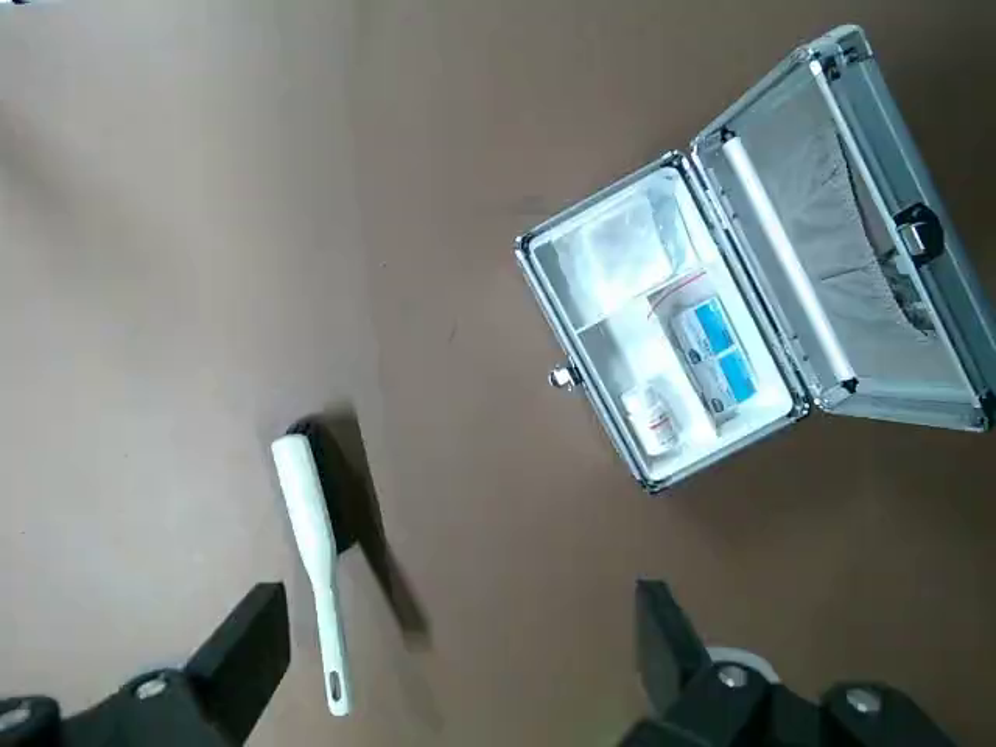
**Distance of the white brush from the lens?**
60.1 cm

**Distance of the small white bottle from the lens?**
52.6 cm

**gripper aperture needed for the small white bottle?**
3.5 cm

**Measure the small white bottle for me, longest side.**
6.1 cm

